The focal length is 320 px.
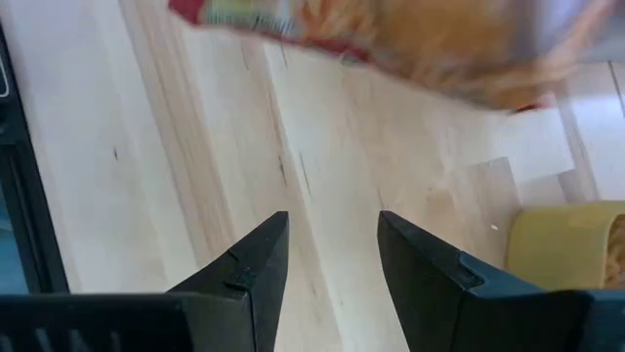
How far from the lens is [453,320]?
0.210 feet

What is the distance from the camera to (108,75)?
0.18 metres

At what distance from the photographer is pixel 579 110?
0.677ft

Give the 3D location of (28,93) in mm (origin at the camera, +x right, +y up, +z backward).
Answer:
(-160, 46, -178)

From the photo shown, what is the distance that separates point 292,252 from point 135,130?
116 mm

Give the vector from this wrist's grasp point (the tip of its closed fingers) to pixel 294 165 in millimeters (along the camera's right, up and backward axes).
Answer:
(-21, 24, -80)

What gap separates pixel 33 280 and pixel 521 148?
0.30 m

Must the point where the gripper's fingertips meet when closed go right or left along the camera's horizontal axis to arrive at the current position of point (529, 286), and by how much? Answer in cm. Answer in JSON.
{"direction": "right", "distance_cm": 3.3}

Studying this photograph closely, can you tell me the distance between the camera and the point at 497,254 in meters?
0.20

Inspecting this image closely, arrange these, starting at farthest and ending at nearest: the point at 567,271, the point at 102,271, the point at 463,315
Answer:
the point at 102,271 → the point at 567,271 → the point at 463,315

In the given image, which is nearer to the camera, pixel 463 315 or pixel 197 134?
pixel 463 315

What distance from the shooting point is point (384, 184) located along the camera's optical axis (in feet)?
0.64

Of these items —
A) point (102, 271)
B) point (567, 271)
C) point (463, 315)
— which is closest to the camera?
point (463, 315)

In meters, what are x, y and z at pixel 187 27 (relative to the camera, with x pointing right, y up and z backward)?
(-0.074, 0.087, -0.187)

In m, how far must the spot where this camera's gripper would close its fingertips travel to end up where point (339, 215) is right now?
0.08

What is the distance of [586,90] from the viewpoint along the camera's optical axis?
0.21 m

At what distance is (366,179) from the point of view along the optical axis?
19.3cm

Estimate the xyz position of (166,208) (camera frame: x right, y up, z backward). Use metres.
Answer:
(-0.084, -0.019, -0.183)

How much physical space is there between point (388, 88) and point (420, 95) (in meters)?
0.02

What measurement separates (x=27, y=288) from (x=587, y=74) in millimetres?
365

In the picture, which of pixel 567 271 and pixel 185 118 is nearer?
pixel 567 271

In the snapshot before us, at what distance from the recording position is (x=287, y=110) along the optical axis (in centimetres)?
19.0

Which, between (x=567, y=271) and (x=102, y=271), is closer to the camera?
(x=567, y=271)

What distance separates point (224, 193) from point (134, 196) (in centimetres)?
5.1

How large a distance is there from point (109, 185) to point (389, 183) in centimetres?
16.3

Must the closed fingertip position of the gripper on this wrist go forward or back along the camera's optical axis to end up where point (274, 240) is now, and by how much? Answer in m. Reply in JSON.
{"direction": "back", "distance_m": 0.028}

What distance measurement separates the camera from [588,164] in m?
0.21
